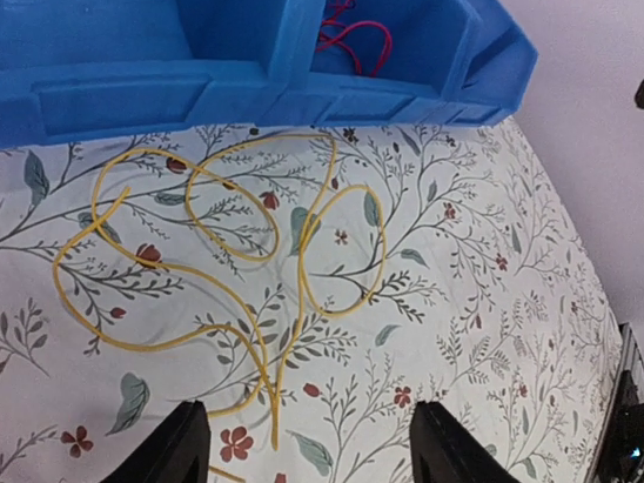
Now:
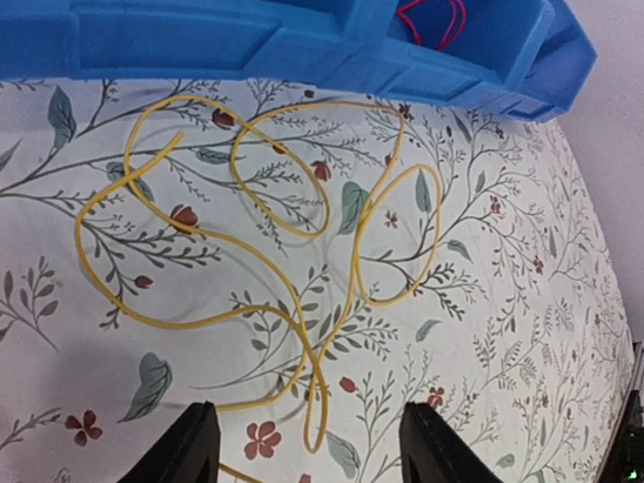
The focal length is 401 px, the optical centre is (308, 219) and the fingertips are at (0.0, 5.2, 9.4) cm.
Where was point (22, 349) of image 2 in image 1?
[20, 377]
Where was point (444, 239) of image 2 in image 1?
[397, 249]
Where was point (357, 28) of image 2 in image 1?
[280, 71]
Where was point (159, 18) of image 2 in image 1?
[105, 88]
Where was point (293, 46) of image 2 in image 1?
[225, 95]
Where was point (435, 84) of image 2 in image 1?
[371, 106]
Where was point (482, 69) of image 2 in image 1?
[416, 86]
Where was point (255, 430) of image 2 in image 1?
[228, 436]
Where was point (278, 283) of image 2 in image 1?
[236, 304]
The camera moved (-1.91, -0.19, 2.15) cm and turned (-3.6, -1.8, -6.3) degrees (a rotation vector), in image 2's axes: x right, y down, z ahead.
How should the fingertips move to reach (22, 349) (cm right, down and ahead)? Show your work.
Same point in image 1: (20, 377)
Lens distortion: too large to triangulate
Depth ≈ 10.6 cm
Right of the camera ≈ -9.6 cm
Down from the camera ≈ 4.4 cm
Offset = (right, down, depth) - fingertips = (-9.6, 4.4, 10.6) - (0.0, 5.2, 9.4) = (-9.6, -0.8, 1.2) cm
Is that point where the fingertips would close? no
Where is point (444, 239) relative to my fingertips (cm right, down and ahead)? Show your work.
Same point in image 1: (397, 249)
Lens distortion: too large to triangulate
Depth ≈ 24.1 cm
Right of the camera ≈ 8.5 cm
Down from the camera ≈ 1.3 cm
Offset = (right, down, depth) - fingertips = (8.5, 1.3, 24.1) - (0.0, 5.2, 9.4) = (8.5, -3.9, 14.7) cm
Is that point where the fingertips would close? no
